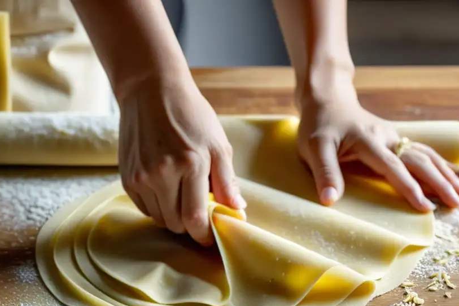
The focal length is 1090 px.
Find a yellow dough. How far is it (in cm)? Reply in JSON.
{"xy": [244, 260], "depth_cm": 106.1}
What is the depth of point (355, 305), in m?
1.05
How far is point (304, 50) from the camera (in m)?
1.25
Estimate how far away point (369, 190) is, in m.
1.18
